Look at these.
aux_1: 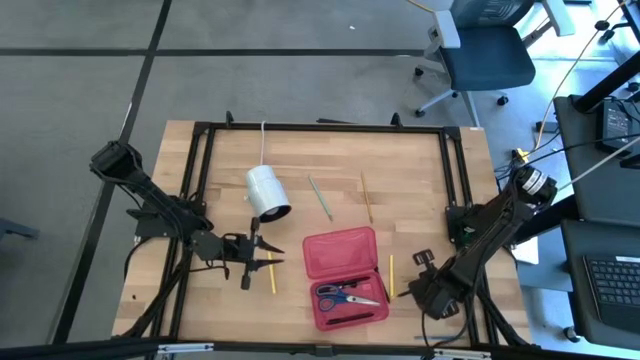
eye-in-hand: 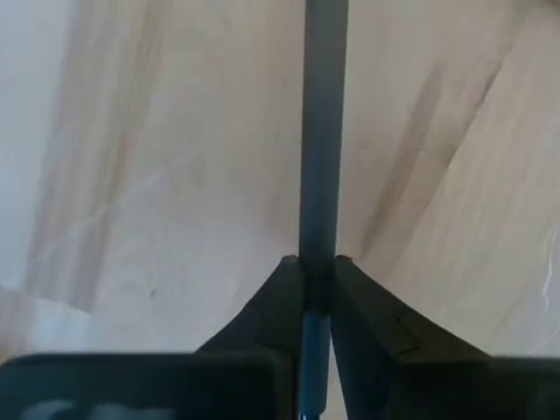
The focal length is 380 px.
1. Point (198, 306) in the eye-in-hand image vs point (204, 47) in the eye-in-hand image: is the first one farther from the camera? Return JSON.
{"result": true}
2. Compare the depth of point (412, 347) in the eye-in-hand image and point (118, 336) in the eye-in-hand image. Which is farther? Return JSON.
{"result": "point (118, 336) in the eye-in-hand image"}
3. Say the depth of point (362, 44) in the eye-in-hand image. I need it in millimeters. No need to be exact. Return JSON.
{"result_mm": 103}
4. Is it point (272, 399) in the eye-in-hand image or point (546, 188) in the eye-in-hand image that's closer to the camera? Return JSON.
{"result": "point (272, 399) in the eye-in-hand image"}
